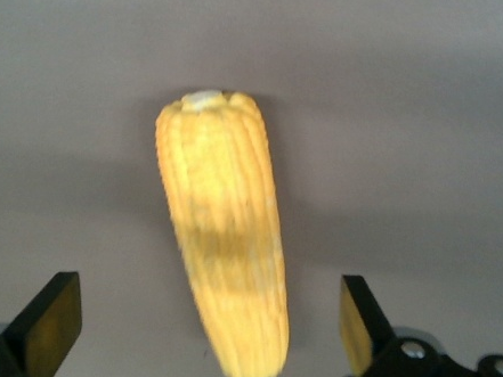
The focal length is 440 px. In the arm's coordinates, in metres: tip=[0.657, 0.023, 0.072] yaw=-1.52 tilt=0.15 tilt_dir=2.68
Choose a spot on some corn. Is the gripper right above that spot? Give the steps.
Corn: pixel (213, 157)
Going straight down, the gripper lands at: (223, 241)
Gap right in the picture ≈ -0.003 m
Gap up in the picture ≈ 0.040 m
Picture right, in the arm's axes = (cos(yaw), sin(yaw)) = (cos(-1.52), sin(-1.52)) = (0.051, -0.999)
Picture up, in the arm's axes = (-sin(yaw), cos(yaw)) = (0.999, 0.051)
Move = gap right × picture right + gap up × picture up = -0.003 × (0.051, -0.999) + 0.040 × (0.999, 0.051) = (0.040, 0.005) m
Goal = tip + move = (0.657, 0.023) + (0.040, 0.005) = (0.697, 0.028) m
Distance to move = √(0.040² + 0.005²) = 0.040 m
Lined up (within 0.02 m)? 0.040 ≥ 0.02, so no
